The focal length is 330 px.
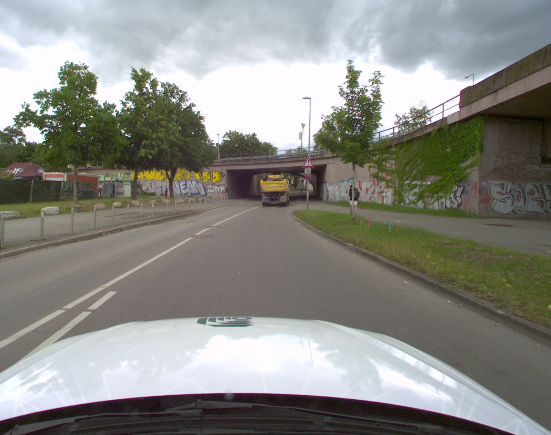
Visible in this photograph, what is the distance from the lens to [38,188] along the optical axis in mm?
23364

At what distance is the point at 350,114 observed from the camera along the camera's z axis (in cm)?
1487

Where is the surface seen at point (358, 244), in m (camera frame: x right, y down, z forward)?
(2.03, 0.67, 9.34)

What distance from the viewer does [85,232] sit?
10925 mm

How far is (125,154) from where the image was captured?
27.6 meters

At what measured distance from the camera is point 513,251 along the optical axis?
26.8 ft

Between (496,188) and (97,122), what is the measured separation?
23532 mm

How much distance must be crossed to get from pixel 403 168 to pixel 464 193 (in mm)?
7593

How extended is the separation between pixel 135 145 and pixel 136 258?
76.7 ft

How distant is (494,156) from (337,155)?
10.2m

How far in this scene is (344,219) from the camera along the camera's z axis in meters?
15.7

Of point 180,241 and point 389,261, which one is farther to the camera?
point 180,241

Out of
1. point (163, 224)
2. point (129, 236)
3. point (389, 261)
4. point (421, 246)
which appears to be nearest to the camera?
point (389, 261)

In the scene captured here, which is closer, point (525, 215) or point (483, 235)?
point (483, 235)

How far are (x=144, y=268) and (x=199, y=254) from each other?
1.81 meters

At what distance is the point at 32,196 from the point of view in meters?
22.9

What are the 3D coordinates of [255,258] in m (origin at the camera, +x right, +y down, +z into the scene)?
(-0.54, 0.92, 7.86)

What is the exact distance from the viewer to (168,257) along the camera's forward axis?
769 centimetres

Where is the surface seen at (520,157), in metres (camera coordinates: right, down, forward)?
(12.80, -3.27, 20.34)

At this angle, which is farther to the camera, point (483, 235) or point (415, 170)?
point (415, 170)

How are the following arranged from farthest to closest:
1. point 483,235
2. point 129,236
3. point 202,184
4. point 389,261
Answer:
1. point 202,184
2. point 483,235
3. point 129,236
4. point 389,261

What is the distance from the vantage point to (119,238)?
10528 mm

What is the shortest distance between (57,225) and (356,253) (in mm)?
12219
